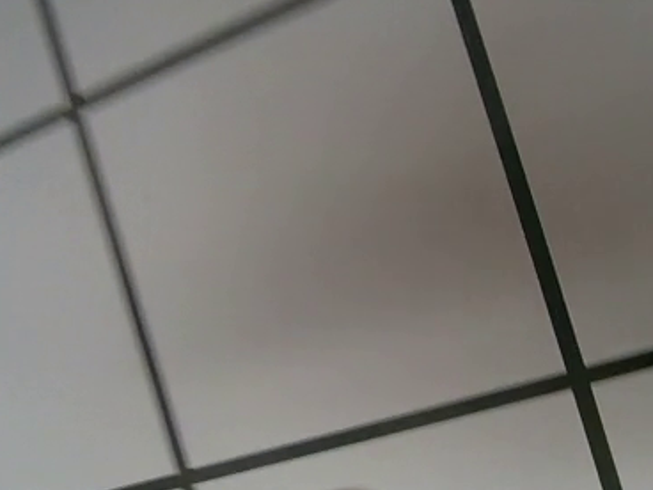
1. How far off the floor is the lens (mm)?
156 millimeters.
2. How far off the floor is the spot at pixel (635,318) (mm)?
0 millimeters.
